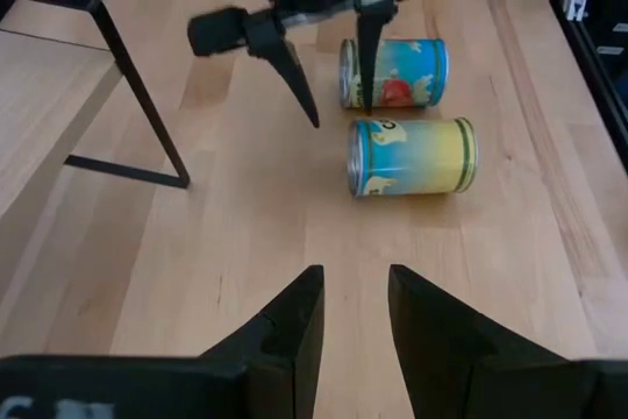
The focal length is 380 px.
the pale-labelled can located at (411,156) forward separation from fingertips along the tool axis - 8 in
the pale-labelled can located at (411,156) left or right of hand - right
